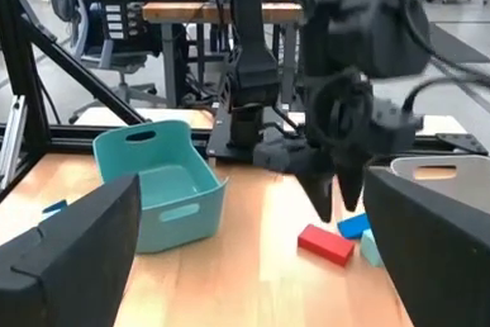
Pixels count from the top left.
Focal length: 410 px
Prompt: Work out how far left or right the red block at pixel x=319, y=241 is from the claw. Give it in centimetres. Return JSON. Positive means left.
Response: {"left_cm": -10.6}

